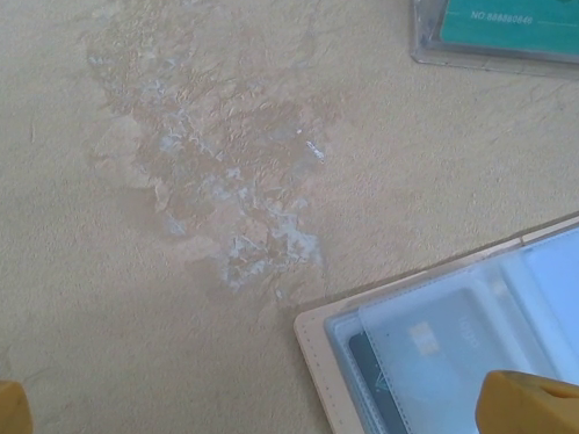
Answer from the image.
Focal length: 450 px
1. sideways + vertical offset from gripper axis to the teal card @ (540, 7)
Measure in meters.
right: 0.128; up: 0.074
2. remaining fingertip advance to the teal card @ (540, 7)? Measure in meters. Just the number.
0.152
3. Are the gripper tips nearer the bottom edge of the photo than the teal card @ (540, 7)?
yes
